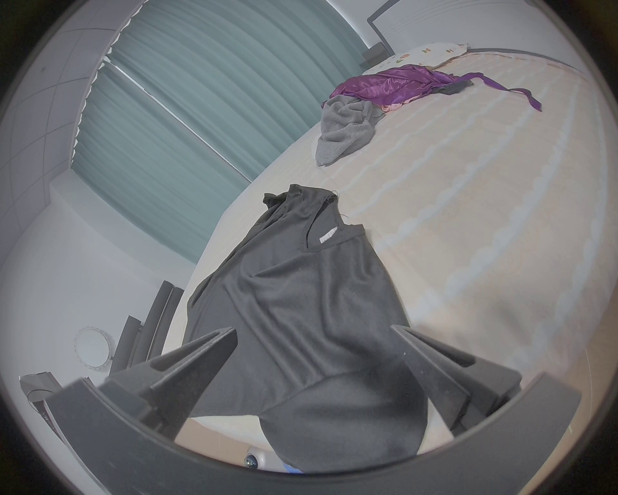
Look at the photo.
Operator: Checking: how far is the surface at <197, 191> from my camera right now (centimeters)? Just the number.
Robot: 161.0
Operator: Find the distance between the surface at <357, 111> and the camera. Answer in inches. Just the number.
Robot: 12.4
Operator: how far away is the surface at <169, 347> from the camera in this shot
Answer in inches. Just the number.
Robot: 20.0
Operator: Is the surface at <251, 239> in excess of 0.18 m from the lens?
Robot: Yes
